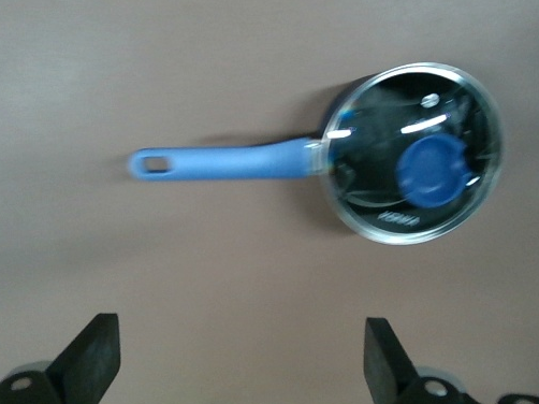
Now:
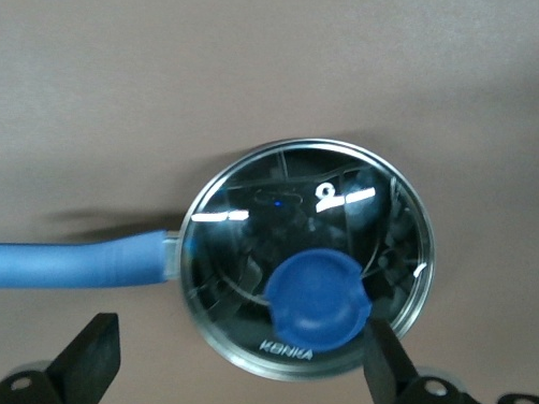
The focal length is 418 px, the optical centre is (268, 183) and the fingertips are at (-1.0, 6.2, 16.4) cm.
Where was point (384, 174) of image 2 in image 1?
[467, 91]
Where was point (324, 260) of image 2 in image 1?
[437, 142]
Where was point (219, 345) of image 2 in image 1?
[353, 219]
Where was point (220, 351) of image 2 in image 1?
[353, 224]
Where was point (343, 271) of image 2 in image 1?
[449, 150]
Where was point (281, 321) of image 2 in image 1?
[409, 186]
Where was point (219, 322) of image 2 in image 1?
[351, 204]
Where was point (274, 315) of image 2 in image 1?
[403, 183]
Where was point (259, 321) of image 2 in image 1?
[376, 203]
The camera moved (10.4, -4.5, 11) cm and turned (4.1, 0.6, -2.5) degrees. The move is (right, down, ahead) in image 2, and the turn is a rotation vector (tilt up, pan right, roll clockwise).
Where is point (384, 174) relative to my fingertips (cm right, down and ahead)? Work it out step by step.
Same point in image 1: (467, 91)
Lens distortion: small
Without the rotation = (467, 91) rotated by (-4.1, -0.6, 2.5) degrees = (462, 131)
Parallax in x = 462 - 384 = 78 px
Pixels from centre = 462 - 268 = 194 px
Depth = (focal length · move right - pixels from centre · move ahead) / parallax = (418 · 10.4 - 194 · 11) / 78 = (4347.2 - 2134) / 78 = 2213.2 / 78 = 28.4 cm
Right of the camera = (x - centre x) · depth / focal length = (384 - 268) · 28.4 / 418 = 7.9 cm
Down from the camera = (y - centre y) · depth / focal length = (174 - 183) · 28.4 / 418 = -0.6 cm
Offset = (right, down, depth) - fingertips = (7.9, -0.6, 28.4) - (-1.0, 6.2, 16.4) = (8.9, -6.8, 12.0) cm
Would the fingertips close on that exact spot? no
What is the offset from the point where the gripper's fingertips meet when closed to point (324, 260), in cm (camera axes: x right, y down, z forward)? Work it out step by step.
Same point in image 1: (437, 142)
Lens distortion: small
Without the rotation = (437, 142) rotated by (-4.1, -0.6, 2.5) degrees = (432, 179)
Parallax in x = 432 - 324 = 108 px
Pixels from centre = 432 - 268 = 164 px
Depth = (focal length · move right - pixels from centre · move ahead) / parallax = (418 · 10.4 - 164 · 11) / 108 = (4347.2 - 1804) / 108 = 2543.2 / 108 = 23.5 cm
Right of the camera = (x - centre x) · depth / focal length = (324 - 268) · 23.5 / 418 = 3.1 cm
Down from the camera = (y - centre y) · depth / focal length = (260 - 183) · 23.5 / 418 = 4.3 cm
Offset = (right, down, depth) - fingertips = (3.1, 4.3, 23.5) - (-1.0, 6.2, 16.4) = (4.1, -1.9, 7.1) cm
Would the fingertips close on that exact spot? no
